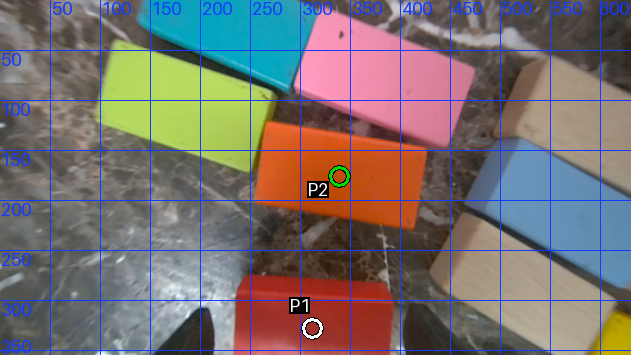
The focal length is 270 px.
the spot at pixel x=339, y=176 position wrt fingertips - 10 mm to the right / 40 mm up / 25 mm forward
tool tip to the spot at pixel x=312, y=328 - 10 mm
